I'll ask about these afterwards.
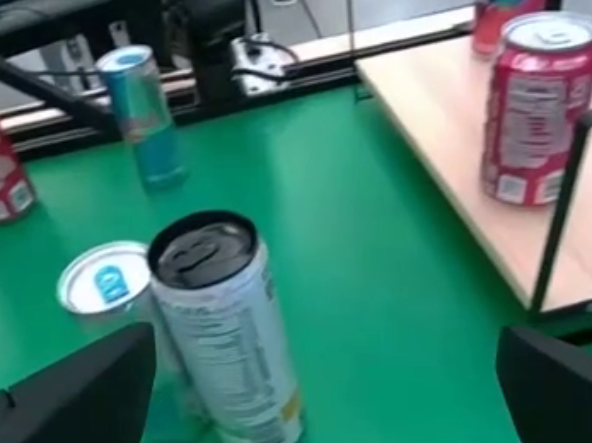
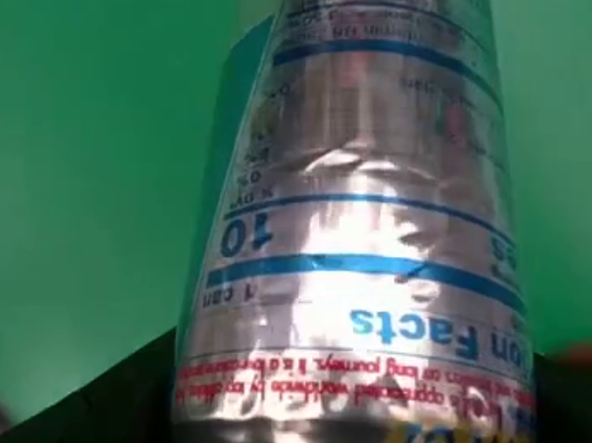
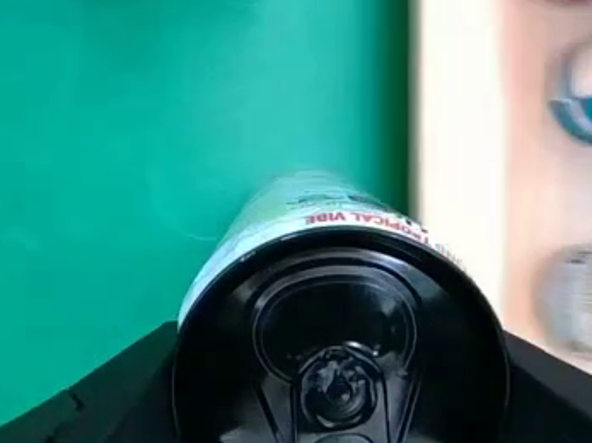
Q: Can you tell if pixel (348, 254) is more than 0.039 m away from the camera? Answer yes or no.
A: yes
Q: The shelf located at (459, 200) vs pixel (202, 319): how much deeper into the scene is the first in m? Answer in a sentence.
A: Measured from the camera, the shelf located at (459, 200) sits behind pixel (202, 319) by 0.187 m.
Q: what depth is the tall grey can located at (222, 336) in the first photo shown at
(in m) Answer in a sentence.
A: In camera coordinates, the tall grey can located at (222, 336) in the first photo shown has a depth of 0.255 m.
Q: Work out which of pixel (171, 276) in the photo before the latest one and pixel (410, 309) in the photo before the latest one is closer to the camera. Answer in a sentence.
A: Of pixel (171, 276) in the photo before the latest one and pixel (410, 309) in the photo before the latest one, the one in front from the camera's view is pixel (410, 309) in the photo before the latest one.
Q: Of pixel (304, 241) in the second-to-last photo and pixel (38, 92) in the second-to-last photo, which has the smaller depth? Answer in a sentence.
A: When pixel (304, 241) in the second-to-last photo and pixel (38, 92) in the second-to-last photo are compared by distance to the camera, the closer is pixel (304, 241) in the second-to-last photo.
